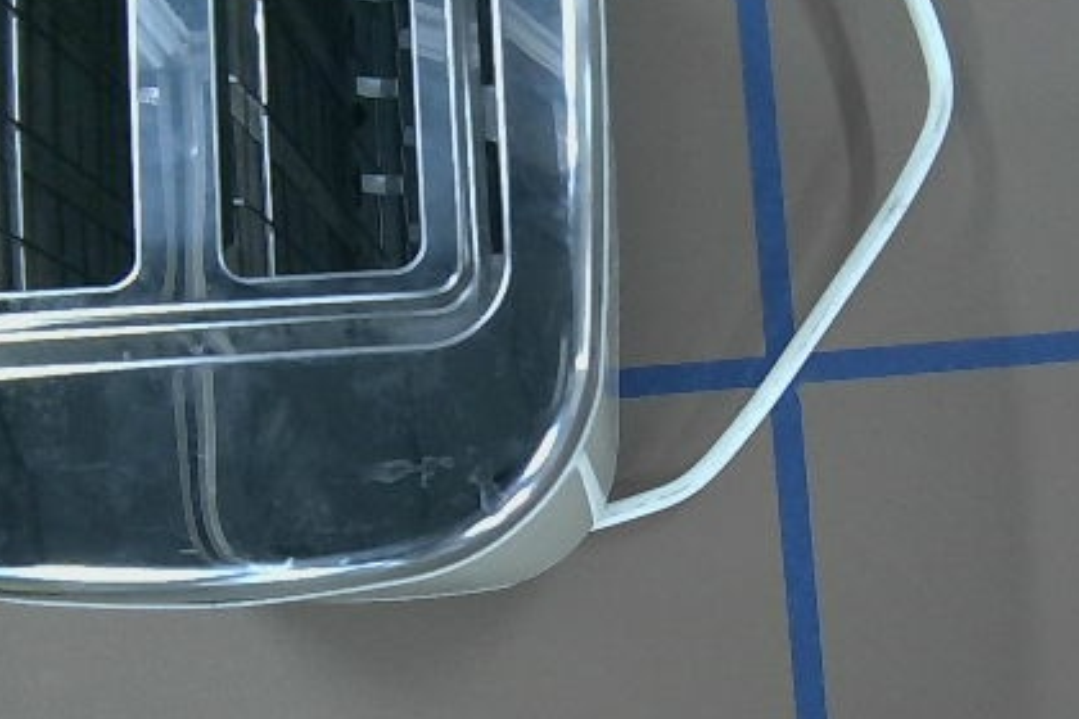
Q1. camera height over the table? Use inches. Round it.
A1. It's 15 inches up.

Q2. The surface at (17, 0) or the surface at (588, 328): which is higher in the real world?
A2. It's the surface at (588, 328).

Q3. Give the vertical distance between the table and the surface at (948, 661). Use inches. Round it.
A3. It's 0 inches up.

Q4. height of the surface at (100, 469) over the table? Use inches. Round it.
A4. Its height is 7 inches.

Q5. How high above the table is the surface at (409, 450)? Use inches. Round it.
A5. It's 7 inches up.

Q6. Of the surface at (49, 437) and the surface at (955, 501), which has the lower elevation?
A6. It's the surface at (955, 501).

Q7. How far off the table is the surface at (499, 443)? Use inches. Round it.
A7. Its height is 7 inches.

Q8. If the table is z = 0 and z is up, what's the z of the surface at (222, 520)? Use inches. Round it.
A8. Its height is 7 inches.

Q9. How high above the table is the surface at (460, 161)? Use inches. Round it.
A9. Its height is 7 inches.

